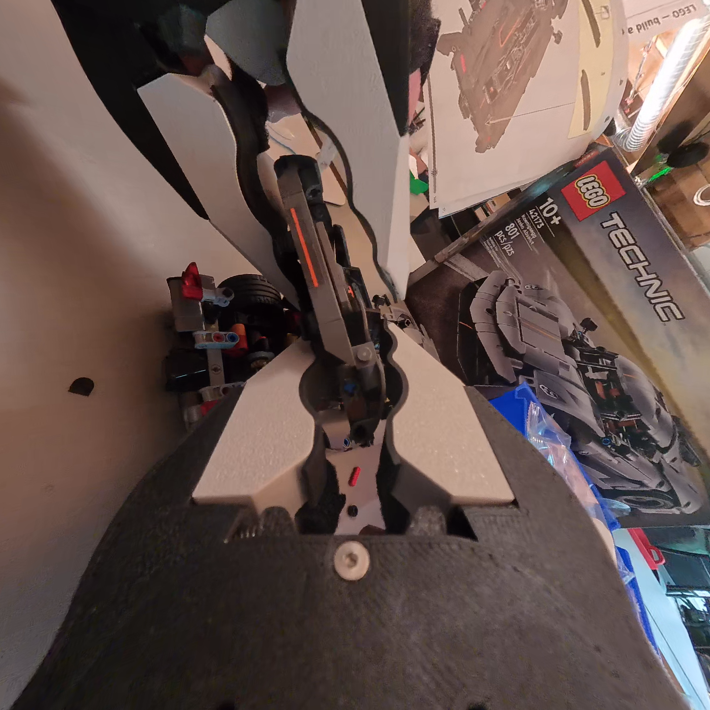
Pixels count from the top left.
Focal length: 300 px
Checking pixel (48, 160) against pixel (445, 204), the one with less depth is pixel (48, 160).
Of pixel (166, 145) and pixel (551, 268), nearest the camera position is pixel (166, 145).
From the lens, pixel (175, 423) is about 17 cm away.
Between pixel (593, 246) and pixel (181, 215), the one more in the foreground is pixel (181, 215).
